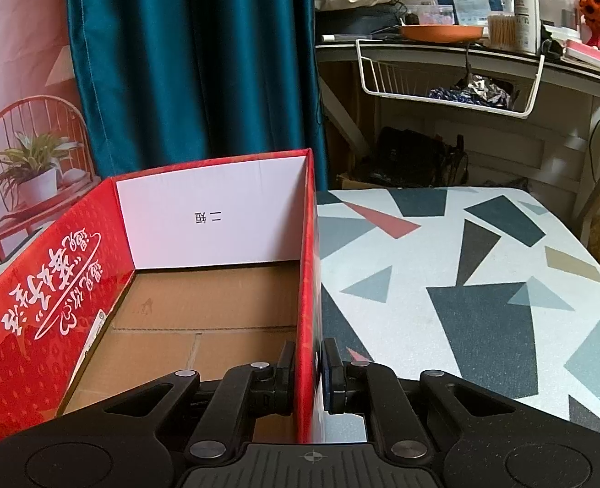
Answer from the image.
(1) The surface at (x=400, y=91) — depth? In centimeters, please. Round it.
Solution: 66 cm
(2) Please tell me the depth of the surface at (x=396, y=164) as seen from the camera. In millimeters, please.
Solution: 912 mm
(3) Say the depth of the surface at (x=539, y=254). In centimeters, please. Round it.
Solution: 36 cm
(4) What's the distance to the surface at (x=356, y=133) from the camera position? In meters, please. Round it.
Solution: 1.01 m
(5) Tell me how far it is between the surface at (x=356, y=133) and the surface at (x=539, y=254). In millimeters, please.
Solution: 754 mm
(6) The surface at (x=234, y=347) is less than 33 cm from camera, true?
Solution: yes
